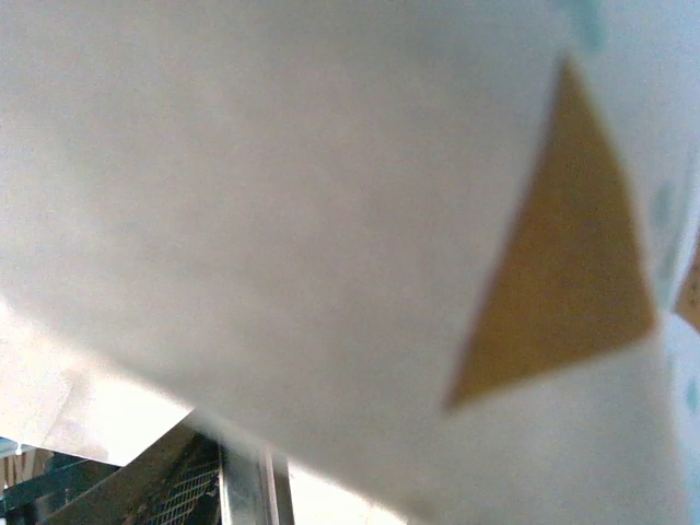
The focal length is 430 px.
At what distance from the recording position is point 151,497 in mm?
56

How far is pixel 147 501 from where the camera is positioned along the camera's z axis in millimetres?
55

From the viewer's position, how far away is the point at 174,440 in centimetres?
6.8

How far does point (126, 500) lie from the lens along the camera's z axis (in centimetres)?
5.4

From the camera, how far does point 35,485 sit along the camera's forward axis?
0.31m
